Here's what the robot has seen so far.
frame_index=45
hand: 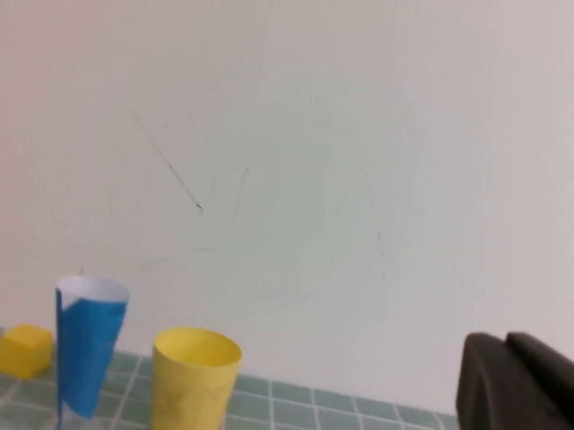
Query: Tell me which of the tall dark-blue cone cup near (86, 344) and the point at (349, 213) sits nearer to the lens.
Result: tall dark-blue cone cup near (86, 344)
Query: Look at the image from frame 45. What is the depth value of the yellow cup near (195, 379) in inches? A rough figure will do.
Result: 18
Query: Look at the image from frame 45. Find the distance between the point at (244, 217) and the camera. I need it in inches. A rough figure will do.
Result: 24
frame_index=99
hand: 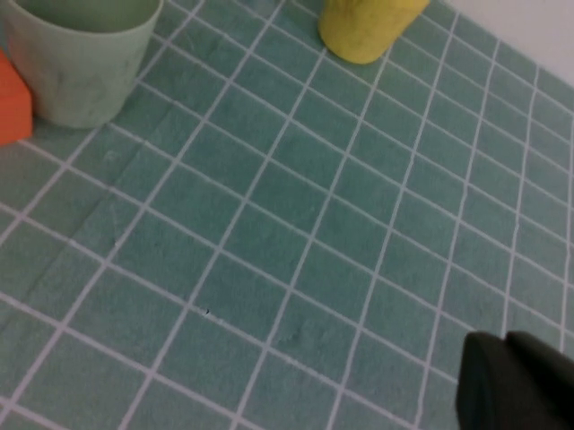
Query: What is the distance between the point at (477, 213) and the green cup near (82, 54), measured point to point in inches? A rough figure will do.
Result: 12
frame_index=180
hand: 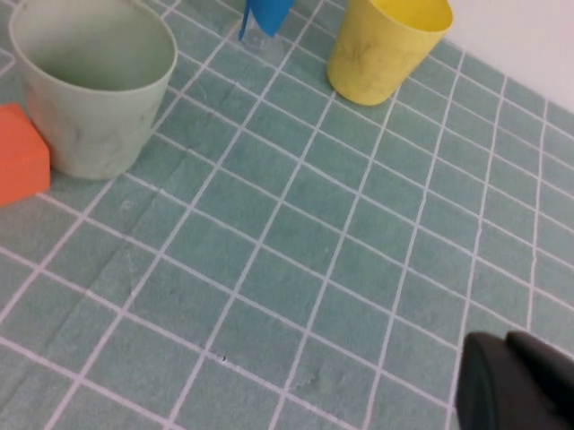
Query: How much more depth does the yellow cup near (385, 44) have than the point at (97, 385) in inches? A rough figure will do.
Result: 5
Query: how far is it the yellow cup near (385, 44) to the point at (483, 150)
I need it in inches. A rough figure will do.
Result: 6
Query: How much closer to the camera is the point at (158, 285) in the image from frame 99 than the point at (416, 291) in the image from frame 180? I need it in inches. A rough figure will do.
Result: 3
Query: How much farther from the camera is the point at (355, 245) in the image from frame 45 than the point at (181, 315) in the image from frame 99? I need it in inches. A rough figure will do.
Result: 13
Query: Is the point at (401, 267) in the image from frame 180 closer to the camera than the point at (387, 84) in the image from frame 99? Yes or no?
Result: Yes
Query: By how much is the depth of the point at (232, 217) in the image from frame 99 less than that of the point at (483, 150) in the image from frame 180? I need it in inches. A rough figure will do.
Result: 6
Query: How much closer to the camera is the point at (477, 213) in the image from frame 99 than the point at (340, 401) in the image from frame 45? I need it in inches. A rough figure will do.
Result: 8
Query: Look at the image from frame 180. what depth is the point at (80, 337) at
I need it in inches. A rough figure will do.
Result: 11
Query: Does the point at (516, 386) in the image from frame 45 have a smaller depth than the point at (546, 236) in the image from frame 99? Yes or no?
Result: Yes
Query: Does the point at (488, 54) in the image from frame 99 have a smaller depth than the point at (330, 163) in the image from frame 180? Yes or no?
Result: No
